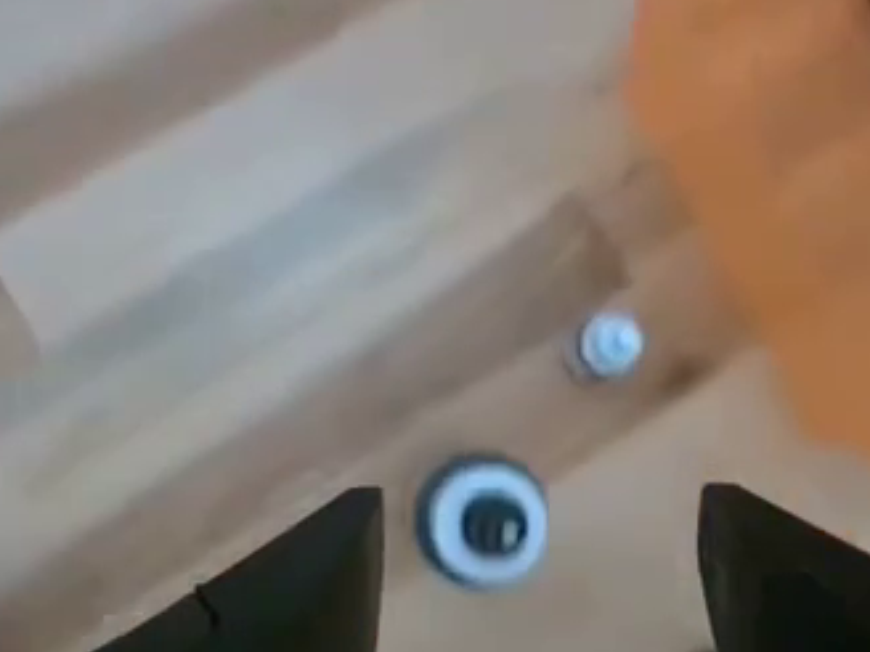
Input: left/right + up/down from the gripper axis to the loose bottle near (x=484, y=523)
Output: Left by 0.007 m, then down by 0.045 m.
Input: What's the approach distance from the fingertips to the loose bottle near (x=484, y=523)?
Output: 0.081 m.
